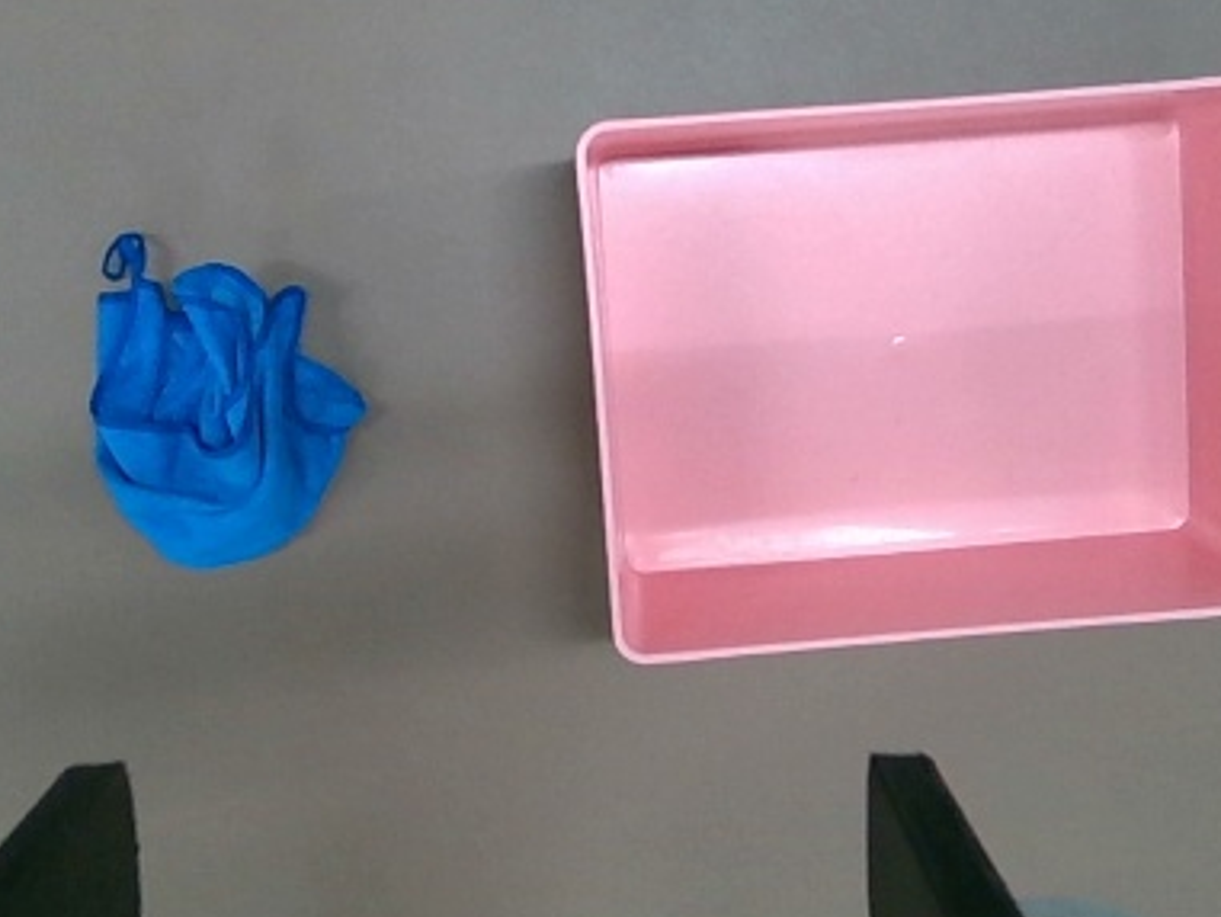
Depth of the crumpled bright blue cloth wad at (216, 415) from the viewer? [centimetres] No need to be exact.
That's 60 cm.
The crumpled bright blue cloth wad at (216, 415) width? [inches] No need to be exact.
Somewhere near 5 in.
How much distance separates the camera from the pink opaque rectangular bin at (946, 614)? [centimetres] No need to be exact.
I'd say 57 cm.
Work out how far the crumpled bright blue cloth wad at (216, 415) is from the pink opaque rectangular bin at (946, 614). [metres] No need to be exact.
0.36 m
